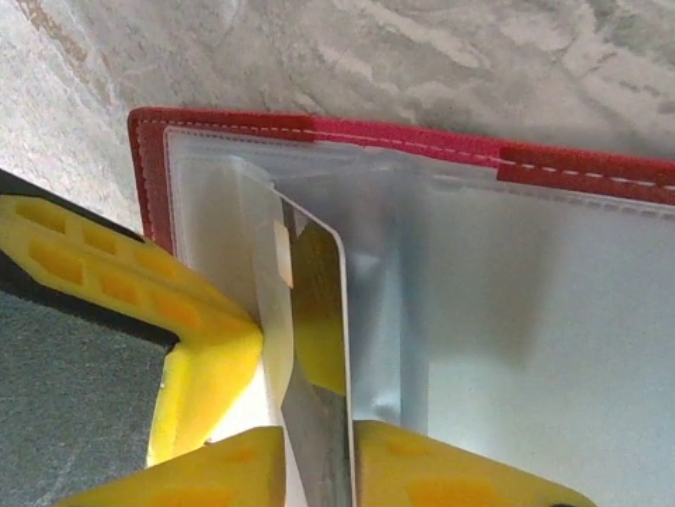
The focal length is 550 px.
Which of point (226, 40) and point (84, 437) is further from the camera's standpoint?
point (226, 40)

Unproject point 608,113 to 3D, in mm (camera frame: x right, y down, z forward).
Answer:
(38, -20, 77)

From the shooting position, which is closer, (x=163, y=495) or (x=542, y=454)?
(x=163, y=495)

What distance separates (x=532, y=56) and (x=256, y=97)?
61mm

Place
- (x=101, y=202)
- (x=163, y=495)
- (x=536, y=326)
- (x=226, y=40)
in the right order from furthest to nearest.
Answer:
(x=101, y=202), (x=226, y=40), (x=536, y=326), (x=163, y=495)

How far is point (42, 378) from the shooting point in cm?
8.4

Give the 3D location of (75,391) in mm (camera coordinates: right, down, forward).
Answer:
(-43, 22, 87)

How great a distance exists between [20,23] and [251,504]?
0.19 meters

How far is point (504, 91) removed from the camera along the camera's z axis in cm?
8.5

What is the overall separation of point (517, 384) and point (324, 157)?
54 mm

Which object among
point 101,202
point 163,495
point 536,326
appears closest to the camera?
point 163,495

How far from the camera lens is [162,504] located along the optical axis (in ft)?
0.23

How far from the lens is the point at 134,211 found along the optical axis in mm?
167

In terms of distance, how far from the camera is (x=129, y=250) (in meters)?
0.12

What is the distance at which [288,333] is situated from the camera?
11.2 cm

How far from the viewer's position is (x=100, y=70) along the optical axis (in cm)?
15.6

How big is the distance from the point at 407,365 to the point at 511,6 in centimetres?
6.4

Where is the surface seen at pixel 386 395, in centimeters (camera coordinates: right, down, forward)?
(0.9, 2.7, 10.8)

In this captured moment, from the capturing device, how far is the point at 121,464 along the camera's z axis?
0.10 metres

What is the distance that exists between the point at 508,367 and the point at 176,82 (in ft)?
0.34

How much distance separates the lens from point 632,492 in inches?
3.60

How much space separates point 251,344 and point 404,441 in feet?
0.16

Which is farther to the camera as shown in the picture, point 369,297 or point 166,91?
point 166,91
